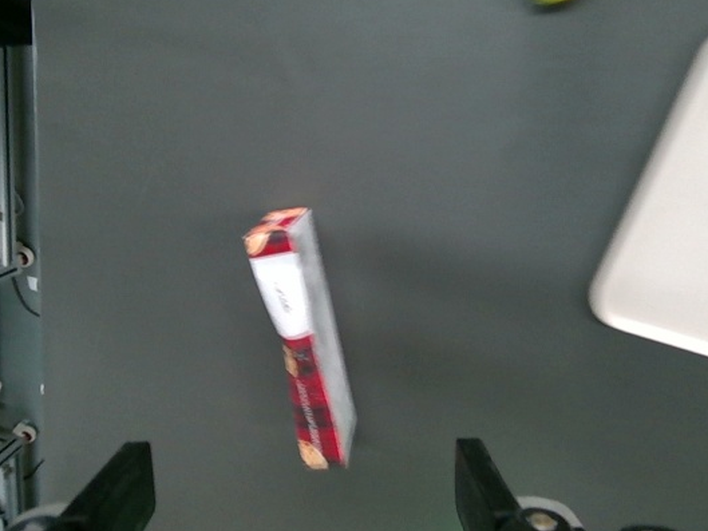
the surface at (367,72) camera range	18 inches.
the surface at (691,43) vs the surface at (371,416) nearer camera	The surface at (691,43).
straight-line distance the surface at (371,416) to the surface at (474,218)	10 inches.
lens-to-surface at (319,26) distance	18 inches.
depth to the surface at (474,218)	19 inches.
the surface at (253,111) depth value	19 inches.
lens-to-surface at (224,448) distance	25 inches.
real distance the surface at (224,448) to the surface at (253,111)	16 inches.
